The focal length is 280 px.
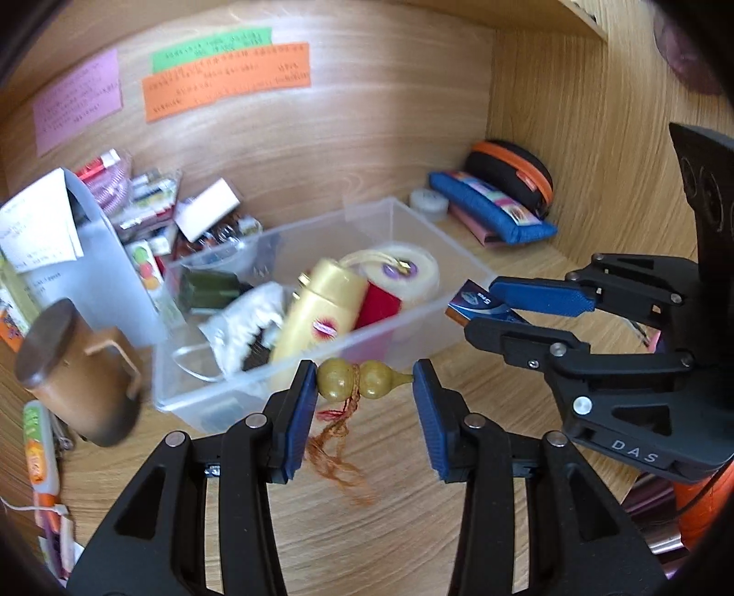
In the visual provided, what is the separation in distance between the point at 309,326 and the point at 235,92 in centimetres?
28.8

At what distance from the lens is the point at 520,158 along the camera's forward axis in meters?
0.329

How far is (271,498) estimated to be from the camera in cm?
15.0

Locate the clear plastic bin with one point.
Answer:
[322,230]

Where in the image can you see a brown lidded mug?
[76, 371]

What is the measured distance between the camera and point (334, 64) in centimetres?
26.5

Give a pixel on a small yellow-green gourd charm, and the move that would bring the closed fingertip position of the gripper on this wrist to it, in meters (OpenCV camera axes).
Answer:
(362,379), offset (-0.002, 0.000, -0.016)

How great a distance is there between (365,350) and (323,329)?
3.2cm

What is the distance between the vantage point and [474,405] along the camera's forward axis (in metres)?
0.206

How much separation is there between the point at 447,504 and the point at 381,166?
420mm

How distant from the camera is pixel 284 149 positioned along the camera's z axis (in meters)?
0.316

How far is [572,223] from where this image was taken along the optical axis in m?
0.335

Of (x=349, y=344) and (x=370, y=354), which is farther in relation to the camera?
(x=370, y=354)

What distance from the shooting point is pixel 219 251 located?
24.2 cm

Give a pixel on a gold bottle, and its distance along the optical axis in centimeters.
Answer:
(322, 316), 18.5 centimeters

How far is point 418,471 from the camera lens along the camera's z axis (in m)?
0.168

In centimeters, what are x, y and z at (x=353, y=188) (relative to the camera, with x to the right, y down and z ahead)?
(-2.1, -16.1, 39.7)

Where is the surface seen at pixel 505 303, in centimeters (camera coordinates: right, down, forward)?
(7.6, 0.4, 14.3)

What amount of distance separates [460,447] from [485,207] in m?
0.351

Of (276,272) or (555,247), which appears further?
(555,247)

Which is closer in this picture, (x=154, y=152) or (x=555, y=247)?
(x=154, y=152)
